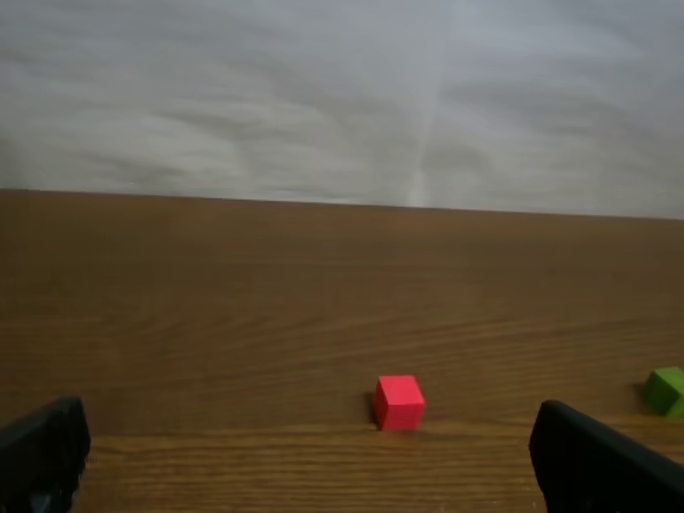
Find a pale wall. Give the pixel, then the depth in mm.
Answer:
(314, 99), 590 mm

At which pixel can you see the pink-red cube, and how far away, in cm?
(399, 402), 31.5 cm

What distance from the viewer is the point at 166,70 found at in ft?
1.757

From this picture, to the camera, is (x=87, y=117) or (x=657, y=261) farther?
(x=657, y=261)

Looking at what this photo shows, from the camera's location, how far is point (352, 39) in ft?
1.850

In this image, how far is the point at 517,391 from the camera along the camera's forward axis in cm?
37.9

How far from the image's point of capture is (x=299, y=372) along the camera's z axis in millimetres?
361

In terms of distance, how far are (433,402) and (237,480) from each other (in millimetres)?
158

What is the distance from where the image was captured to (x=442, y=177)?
684mm

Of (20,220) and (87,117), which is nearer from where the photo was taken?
(20,220)

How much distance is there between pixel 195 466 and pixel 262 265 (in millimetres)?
247

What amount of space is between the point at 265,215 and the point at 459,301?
26.6 cm

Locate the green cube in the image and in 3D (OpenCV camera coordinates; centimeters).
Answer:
[674,391], at (25.4, 10.3, 37.4)

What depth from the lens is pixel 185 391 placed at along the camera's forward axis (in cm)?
32.6

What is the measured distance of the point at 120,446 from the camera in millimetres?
278

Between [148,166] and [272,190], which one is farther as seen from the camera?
[272,190]

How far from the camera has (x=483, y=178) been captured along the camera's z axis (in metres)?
0.697

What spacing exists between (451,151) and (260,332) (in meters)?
0.410

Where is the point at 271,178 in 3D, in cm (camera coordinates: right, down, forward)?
(-9.8, -10.7, 63.2)

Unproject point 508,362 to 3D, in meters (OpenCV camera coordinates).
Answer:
(0.142, 0.092, 0.411)
